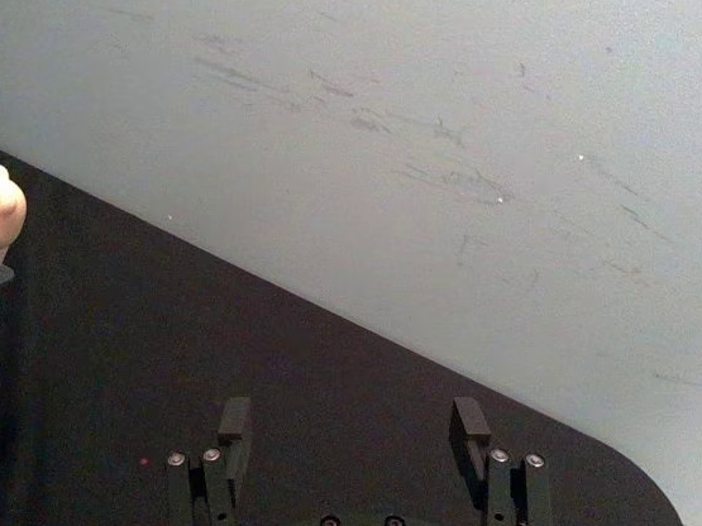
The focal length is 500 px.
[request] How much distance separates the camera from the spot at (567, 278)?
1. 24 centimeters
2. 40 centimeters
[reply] 2
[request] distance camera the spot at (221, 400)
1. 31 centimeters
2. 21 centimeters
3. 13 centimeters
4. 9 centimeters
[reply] 1
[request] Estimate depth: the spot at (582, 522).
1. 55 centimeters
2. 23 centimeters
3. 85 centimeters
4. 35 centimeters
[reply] 4
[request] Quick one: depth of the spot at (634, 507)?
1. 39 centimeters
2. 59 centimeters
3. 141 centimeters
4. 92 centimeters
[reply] 1
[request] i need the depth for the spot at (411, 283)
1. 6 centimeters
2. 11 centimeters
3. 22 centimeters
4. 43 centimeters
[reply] 4
